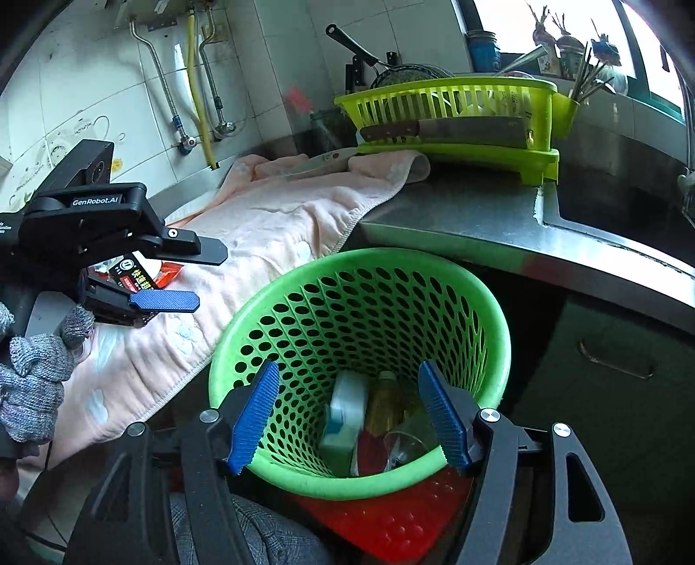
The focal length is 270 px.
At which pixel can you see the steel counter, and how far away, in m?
[456,217], 0.288 m

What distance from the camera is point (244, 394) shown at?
0.09 meters

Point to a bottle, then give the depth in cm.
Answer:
(386, 399), 36.4 cm

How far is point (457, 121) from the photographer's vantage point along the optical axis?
1.064 feet

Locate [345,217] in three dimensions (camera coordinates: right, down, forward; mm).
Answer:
(-2, -100, 334)

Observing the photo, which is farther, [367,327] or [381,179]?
[381,179]

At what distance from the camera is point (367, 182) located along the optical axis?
0.41 m

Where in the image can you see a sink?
(629, 208)

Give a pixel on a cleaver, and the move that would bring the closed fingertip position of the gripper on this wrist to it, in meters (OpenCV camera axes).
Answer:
(456, 130), offset (0.174, -0.300, 0.211)

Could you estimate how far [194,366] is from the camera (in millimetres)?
244

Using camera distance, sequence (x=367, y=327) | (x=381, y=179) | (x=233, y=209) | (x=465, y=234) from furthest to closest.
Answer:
1. (x=233, y=209)
2. (x=381, y=179)
3. (x=367, y=327)
4. (x=465, y=234)

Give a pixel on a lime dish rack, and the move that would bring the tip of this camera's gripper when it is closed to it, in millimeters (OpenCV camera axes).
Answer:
[456,104], offset (176, -346, 193)

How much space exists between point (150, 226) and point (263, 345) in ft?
0.69

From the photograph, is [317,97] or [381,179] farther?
[317,97]

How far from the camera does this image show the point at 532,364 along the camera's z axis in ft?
0.90

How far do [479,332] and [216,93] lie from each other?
88.5 cm

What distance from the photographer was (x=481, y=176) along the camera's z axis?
39.0cm

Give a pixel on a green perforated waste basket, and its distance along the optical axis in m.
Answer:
(391, 296), 0.336 m

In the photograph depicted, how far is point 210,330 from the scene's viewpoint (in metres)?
0.26

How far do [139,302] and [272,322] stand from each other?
16.6 cm

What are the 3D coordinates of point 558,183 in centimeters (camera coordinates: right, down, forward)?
(37.2, -19.7, 32.8)

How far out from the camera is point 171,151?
55.3 cm

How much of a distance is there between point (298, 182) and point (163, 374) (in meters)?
0.46
